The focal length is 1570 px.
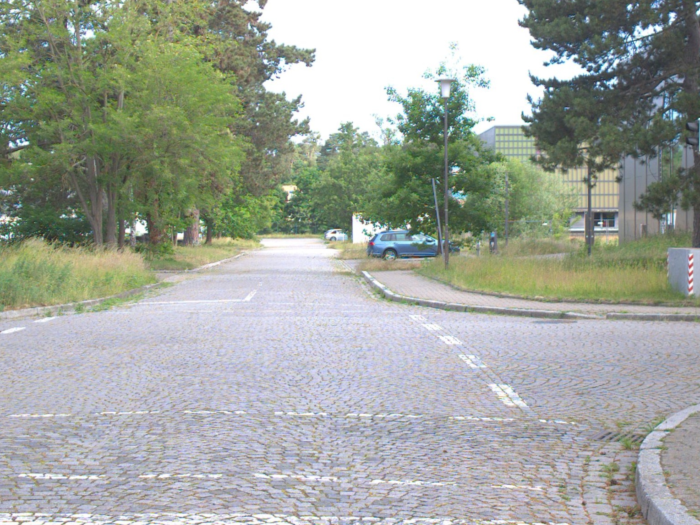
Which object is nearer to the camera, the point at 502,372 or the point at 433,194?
the point at 502,372

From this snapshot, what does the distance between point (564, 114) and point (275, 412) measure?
32.8m

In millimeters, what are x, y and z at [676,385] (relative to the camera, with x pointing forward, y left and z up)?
(15310, -3176, -1184)

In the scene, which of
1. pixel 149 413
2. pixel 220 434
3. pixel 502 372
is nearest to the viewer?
pixel 220 434

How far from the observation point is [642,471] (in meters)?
10.3

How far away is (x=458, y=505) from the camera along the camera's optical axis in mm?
8930

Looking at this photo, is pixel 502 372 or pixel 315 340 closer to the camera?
pixel 502 372

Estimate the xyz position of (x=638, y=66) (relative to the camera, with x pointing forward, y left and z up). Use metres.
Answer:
(42.54, -7.81, 5.26)

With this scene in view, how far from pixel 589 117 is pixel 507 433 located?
31398mm

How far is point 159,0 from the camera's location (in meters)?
59.8

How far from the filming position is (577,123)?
4438 centimetres

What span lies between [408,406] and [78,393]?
3073 millimetres

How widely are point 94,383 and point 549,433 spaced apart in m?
4.99

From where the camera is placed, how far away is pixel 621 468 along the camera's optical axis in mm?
10574

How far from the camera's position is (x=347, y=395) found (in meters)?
14.0

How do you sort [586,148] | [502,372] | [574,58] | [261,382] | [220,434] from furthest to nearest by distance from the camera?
[574,58] → [586,148] → [502,372] → [261,382] → [220,434]

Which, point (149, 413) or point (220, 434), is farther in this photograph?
point (149, 413)

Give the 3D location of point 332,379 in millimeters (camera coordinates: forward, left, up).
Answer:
(15206, 169, -1127)

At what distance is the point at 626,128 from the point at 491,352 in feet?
80.3

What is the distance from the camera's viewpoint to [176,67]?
57.3m

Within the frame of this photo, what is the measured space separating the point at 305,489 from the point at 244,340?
37.1 ft

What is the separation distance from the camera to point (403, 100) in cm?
5546

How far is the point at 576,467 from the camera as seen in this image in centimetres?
1047
